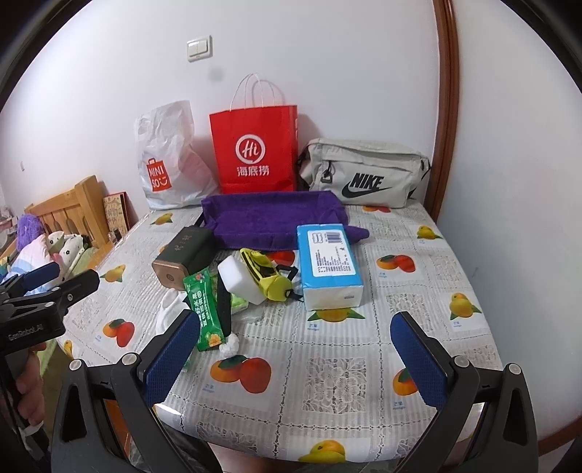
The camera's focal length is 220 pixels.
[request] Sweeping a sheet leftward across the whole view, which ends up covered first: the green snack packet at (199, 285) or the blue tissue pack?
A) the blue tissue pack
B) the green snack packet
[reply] A
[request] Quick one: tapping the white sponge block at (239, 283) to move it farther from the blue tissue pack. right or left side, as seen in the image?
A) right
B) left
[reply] A
